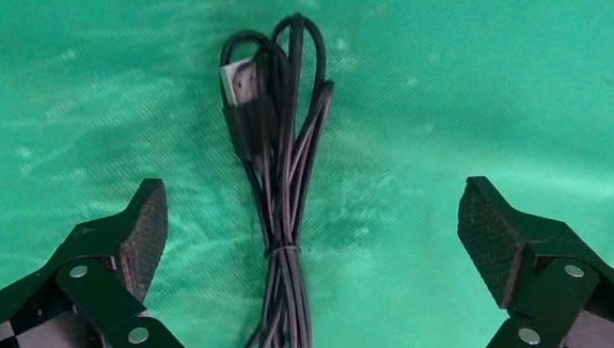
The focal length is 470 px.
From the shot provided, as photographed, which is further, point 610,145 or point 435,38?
point 610,145

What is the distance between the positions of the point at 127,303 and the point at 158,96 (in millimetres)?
78

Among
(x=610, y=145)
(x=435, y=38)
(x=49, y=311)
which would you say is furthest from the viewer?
(x=610, y=145)

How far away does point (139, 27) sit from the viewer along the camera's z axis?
0.140 meters

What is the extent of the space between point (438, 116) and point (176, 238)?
0.333ft

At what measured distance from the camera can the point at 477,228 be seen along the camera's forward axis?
0.456ft

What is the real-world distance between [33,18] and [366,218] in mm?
126

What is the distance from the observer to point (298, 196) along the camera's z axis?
159 mm

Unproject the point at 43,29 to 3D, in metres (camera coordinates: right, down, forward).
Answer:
(-0.079, -0.043, 0.134)

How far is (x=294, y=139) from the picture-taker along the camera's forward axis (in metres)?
0.153

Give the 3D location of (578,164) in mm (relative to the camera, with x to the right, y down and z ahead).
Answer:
(106, -4, 186)

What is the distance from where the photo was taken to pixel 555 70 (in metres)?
0.173

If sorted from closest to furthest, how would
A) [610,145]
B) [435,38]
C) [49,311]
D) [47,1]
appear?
[49,311], [47,1], [435,38], [610,145]

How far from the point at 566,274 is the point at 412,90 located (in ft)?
0.272

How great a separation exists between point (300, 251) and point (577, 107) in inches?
4.61

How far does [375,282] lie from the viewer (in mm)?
181

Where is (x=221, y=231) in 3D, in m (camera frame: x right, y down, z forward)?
(-0.030, 0.020, 0.162)

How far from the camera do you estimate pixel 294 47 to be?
0.477ft

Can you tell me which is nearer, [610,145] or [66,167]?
[66,167]

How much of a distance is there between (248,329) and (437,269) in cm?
7.7

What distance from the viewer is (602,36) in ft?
0.568

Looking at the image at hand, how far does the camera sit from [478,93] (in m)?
0.169

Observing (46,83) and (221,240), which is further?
(221,240)
